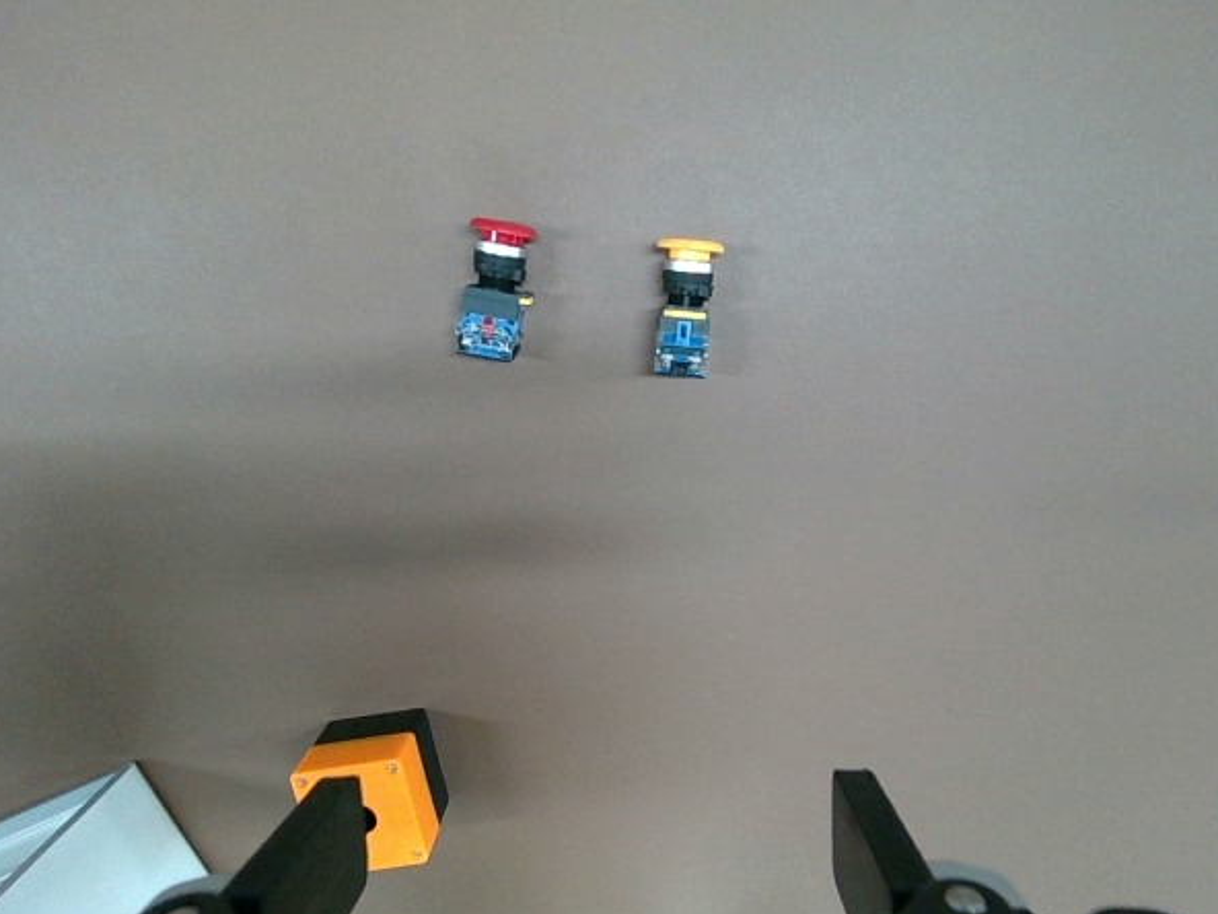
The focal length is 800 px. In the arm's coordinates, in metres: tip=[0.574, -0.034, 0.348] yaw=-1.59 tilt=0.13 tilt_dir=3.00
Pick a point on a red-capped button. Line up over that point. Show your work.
Red-capped button: pixel (496, 231)
Going straight down, the gripper lands at: (636, 456)
Offset right in the picture: about -0.075 m
Offset up in the picture: about 0.136 m
Picture right, in the arm's axes = (cos(yaw), sin(yaw)) = (cos(-1.59), sin(-1.59)) = (-0.019, -1.000)
Picture up, in the arm's axes = (-sin(yaw), cos(yaw)) = (1.000, -0.019)
Move = offset right * picture right + offset up * picture up = -0.075 * (-0.019, -1.000) + 0.136 * (1.000, -0.019) = (0.137, 0.072) m
New position = tip + move = (0.574, -0.034) + (0.137, 0.072) = (0.711, 0.038) m
Distance to move = sqrt(0.137^2 + 0.072^2) = 0.155 m
Lined up before moving (within 0.02 m)? 0.155 >= 0.02, so no
